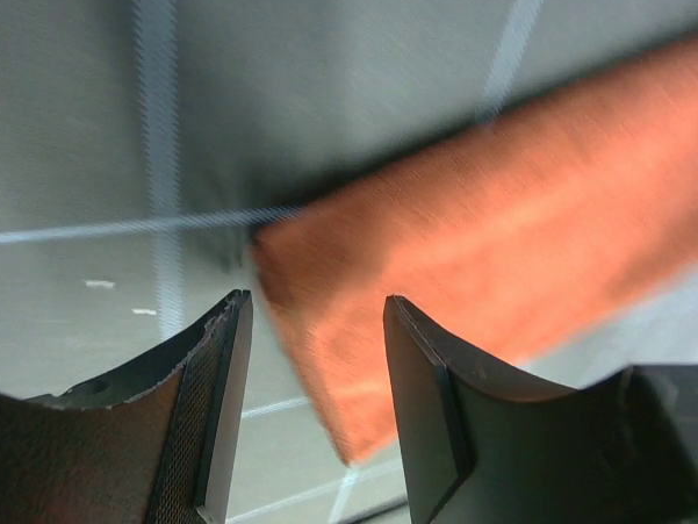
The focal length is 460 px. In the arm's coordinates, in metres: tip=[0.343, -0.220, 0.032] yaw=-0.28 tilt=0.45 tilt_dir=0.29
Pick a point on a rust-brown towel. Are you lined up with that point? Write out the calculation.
Rust-brown towel: at (524, 228)
Where the gripper would land: (313, 297)
Gap right in the image ≈ 0.085 m
Gap up in the image ≈ 0.007 m
Image right, in the arm's axes = (cos(yaw), sin(yaw)) = (cos(-0.28), sin(-0.28)) = (0.961, -0.276)
Image up, in the arm's axes = (-sin(yaw), cos(yaw)) = (0.276, 0.961)
Move = gap right × image right + gap up × image up = 0.085 × (0.961, -0.276) + 0.007 × (0.276, 0.961) = (0.084, -0.017) m
Goal = tip + move = (0.343, -0.220) + (0.084, -0.017) = (0.427, -0.237) m
Distance to move = √(0.084² + (-0.017)²) = 0.086 m
Lined up (within 0.02 m)? 0.086 ≥ 0.02, so no
